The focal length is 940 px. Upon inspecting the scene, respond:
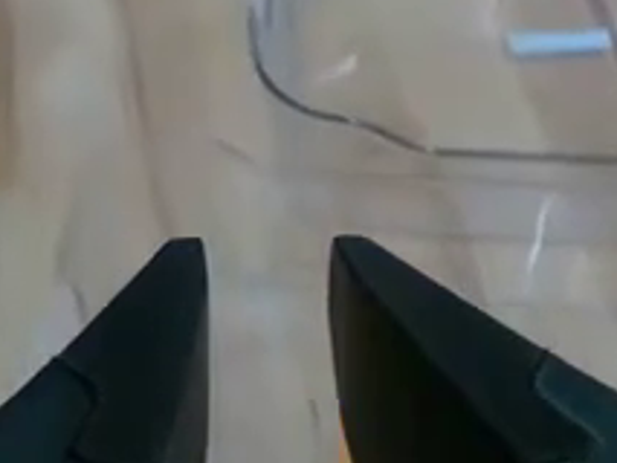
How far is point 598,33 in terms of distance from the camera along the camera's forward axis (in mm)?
433

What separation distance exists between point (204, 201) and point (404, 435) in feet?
1.03

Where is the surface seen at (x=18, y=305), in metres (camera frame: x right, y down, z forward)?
(-0.117, 0.030, 0.372)

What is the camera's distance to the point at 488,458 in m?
0.07

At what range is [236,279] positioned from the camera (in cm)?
38.0

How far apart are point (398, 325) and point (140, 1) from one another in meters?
0.38

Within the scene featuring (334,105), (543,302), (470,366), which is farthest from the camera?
(334,105)

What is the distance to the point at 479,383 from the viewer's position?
0.07m

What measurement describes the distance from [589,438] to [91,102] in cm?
36.9

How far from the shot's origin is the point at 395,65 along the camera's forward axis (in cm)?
42.3

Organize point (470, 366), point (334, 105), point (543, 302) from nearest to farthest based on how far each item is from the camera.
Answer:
point (470, 366), point (543, 302), point (334, 105)

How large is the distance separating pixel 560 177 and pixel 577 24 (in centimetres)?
8.0

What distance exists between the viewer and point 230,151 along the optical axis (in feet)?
1.32

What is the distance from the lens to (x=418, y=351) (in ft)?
0.26

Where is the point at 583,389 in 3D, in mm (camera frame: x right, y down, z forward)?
(20, 11, 74)

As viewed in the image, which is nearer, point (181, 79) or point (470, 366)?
point (470, 366)

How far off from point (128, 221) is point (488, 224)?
0.15 metres

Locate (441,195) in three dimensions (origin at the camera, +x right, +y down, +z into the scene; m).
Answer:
(0.053, -0.016, 0.398)

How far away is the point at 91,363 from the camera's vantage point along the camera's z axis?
0.07 meters

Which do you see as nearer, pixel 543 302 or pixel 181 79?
pixel 543 302

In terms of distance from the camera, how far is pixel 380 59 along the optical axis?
16.70 inches
